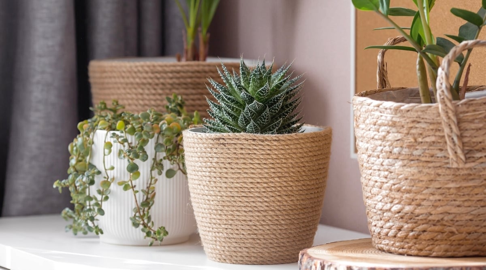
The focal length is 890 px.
The camera's distance to the string of pearls plant @ (131,153) comes out to 91.0 centimetres.
The large rope covered pot @ (155,82) lies at roughly 103.1 centimetres from the camera.
In the real scene, the white ribbed ceramic pot @ (124,201) and the string of pearls plant @ (131,153) are separated by 5.4 centimetres, point to point.
